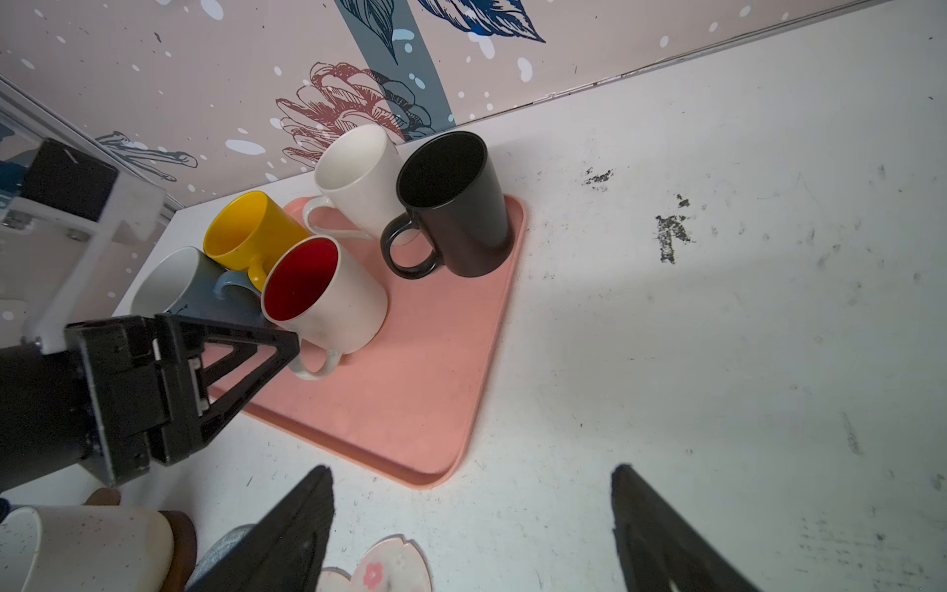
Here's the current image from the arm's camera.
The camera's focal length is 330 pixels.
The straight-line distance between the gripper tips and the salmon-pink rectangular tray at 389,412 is 21.8 centimeters.
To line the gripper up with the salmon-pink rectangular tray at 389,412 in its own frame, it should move 7.0 centimeters to the left and 13.4 centimeters down.
